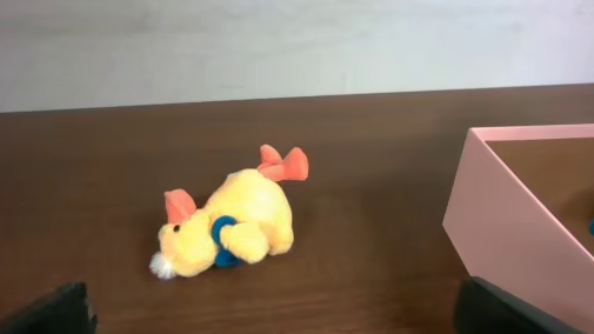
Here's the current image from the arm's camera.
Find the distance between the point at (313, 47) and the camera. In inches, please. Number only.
23.3
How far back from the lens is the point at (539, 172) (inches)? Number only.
13.0
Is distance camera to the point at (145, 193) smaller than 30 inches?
yes
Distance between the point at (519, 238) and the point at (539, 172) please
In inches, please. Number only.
4.2
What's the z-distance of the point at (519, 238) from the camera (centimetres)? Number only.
25.2
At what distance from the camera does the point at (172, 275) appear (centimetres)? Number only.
30.6
